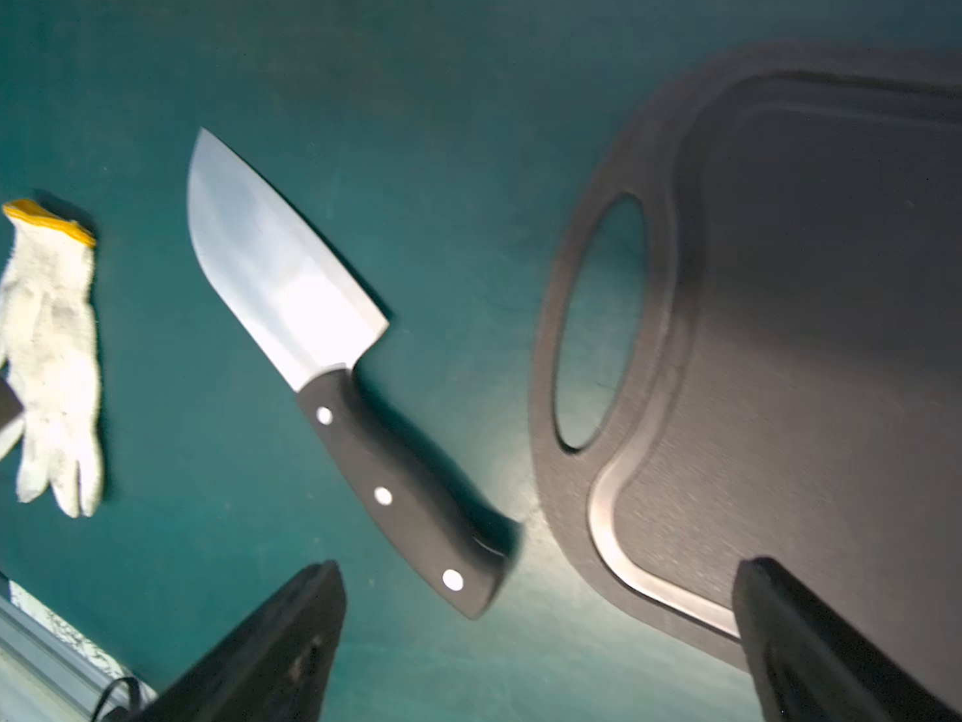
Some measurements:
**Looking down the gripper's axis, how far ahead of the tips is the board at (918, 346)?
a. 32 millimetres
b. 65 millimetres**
b

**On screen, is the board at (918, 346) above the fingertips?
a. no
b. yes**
b

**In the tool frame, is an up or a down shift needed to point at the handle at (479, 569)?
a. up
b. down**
b

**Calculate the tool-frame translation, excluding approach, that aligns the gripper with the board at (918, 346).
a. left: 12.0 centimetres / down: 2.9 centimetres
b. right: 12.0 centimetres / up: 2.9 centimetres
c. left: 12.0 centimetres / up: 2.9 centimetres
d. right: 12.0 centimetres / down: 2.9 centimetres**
b

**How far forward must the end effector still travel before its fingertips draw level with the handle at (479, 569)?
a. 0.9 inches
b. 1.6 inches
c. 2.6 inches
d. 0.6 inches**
c

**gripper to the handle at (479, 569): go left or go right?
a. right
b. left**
b

